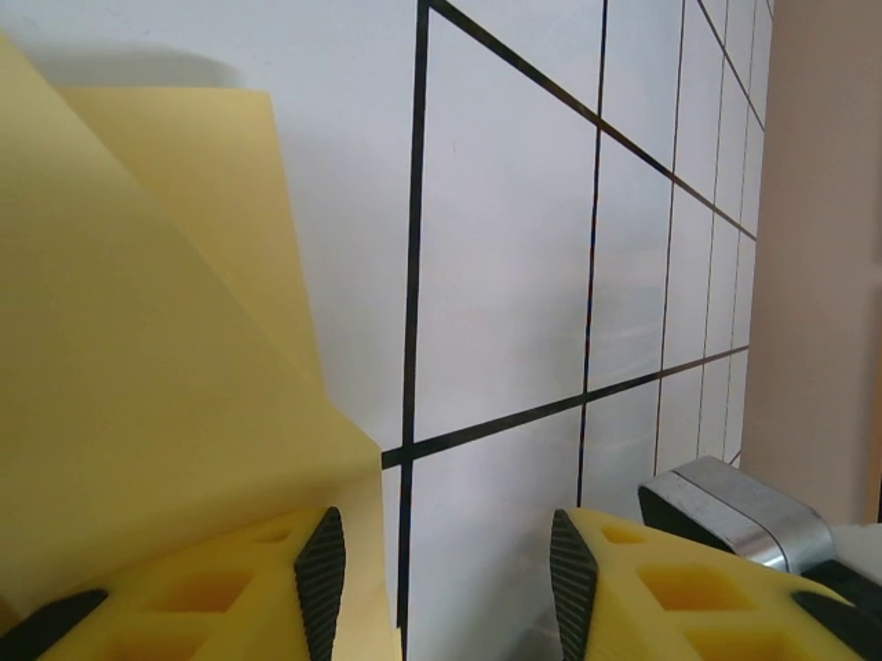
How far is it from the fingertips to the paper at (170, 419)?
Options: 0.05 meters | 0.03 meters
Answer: 0.05 meters
